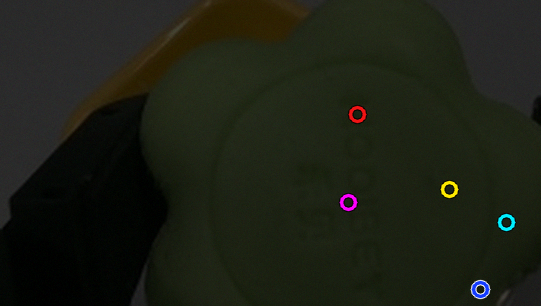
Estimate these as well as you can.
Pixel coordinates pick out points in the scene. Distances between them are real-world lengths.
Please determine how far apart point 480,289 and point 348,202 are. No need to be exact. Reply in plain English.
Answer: Roughly 2 cm.
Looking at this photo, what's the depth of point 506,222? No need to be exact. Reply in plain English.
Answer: It's roughly 7 cm from the lens.
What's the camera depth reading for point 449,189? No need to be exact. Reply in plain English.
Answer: 7 cm from the camera.
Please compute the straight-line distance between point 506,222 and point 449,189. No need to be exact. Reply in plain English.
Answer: The distance is about 1 cm.
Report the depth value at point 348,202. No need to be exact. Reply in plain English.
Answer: 7 cm, roughly.
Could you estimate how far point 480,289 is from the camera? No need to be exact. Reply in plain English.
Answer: 7 cm from the camera.
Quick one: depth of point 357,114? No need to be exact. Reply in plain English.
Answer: It's 7 cm away.
